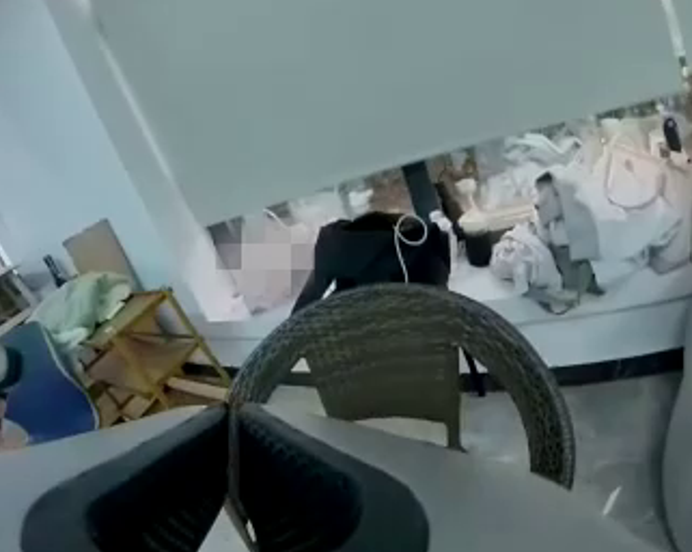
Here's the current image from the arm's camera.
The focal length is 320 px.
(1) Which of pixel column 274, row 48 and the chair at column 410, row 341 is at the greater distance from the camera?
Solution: Pixel column 274, row 48.
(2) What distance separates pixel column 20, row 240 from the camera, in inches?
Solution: 60.2 inches.
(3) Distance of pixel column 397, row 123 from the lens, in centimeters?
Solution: 87.5 centimeters.
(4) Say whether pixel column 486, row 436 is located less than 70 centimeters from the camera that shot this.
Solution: No.
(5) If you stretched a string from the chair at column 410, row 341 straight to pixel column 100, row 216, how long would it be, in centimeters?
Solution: 135.0 centimeters.
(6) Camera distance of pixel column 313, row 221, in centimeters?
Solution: 141.6 centimeters.
